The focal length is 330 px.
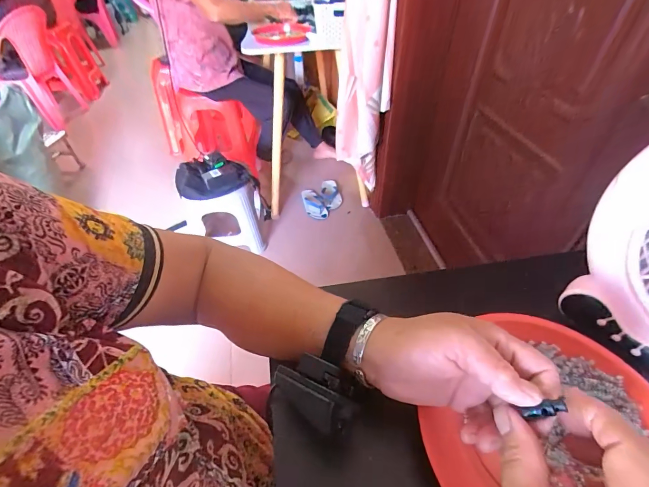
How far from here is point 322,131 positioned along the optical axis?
2.221 metres

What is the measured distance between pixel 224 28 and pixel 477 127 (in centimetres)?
106.7

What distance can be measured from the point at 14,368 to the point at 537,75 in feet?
3.352

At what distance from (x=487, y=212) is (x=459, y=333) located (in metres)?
1.289

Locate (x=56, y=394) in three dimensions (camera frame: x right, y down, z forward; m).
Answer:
(-0.149, 0.084, 0.184)

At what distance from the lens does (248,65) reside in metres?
1.547

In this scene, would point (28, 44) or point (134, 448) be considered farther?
point (28, 44)

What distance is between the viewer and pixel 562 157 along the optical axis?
2.883 ft

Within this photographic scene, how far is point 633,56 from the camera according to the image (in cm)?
58.1

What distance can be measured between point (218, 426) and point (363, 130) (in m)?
1.212

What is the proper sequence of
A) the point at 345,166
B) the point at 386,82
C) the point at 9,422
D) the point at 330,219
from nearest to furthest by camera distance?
the point at 9,422, the point at 386,82, the point at 330,219, the point at 345,166

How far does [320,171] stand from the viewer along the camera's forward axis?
2.019m

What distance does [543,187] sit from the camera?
39.93 inches

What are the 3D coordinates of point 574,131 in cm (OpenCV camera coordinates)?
(59.1, -26.4, 77.9)

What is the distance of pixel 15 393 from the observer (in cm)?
16.8

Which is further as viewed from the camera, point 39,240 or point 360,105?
point 360,105

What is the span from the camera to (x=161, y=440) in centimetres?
21.3

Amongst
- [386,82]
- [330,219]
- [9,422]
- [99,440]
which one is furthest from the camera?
[330,219]

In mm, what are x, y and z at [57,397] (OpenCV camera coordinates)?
(-148, 85, 183)

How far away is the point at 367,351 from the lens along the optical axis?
24.1 cm

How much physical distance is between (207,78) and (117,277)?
1.437m

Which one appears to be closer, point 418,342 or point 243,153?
point 418,342

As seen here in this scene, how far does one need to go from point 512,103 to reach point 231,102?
47.46 inches
